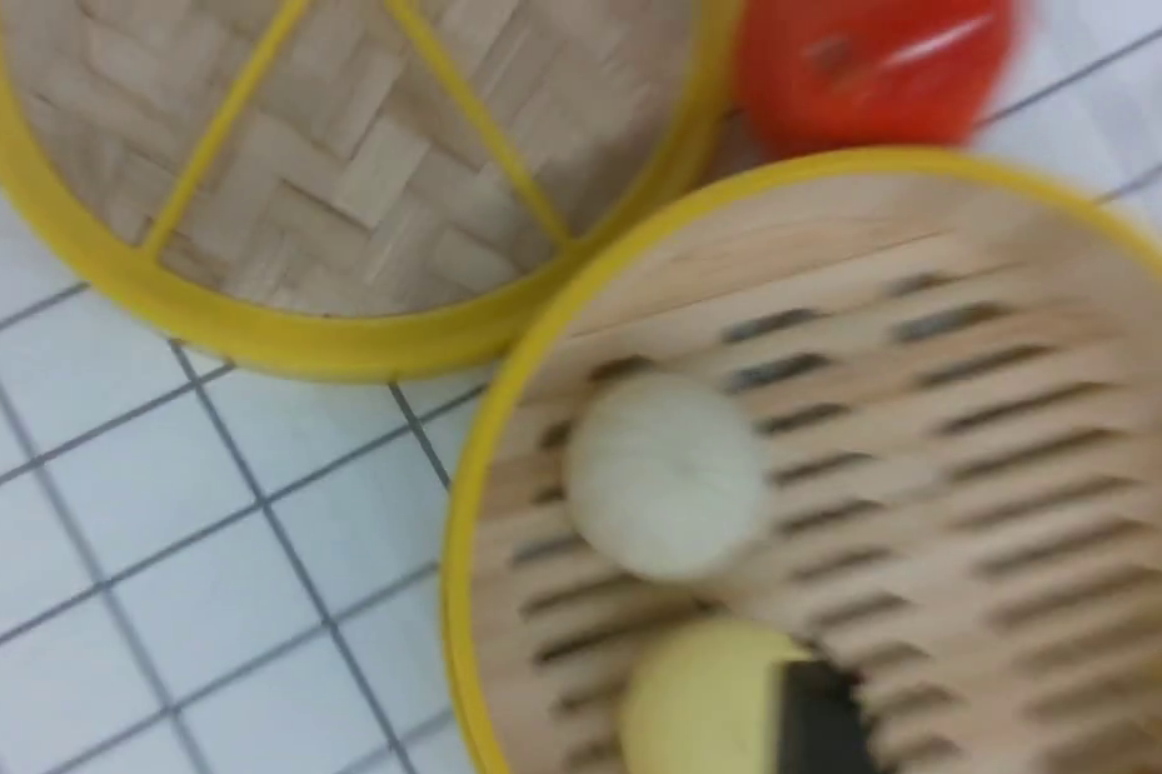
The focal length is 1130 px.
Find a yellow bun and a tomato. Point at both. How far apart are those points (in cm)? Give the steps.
Yellow bun: at (698, 738), depth ≈ 25.8 cm
Tomato: at (871, 63), depth ≈ 27.5 cm
Offset across the image ≈ 16.6 cm
Depth offset = 27.5 - 25.8 = 1.7 cm
Total distance = √(offset across the image² + depth offset²) = √(16.6² + 1.7²) = 16.7 cm
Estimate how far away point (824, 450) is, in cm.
30.7
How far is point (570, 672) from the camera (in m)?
0.29
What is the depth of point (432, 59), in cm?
29.5
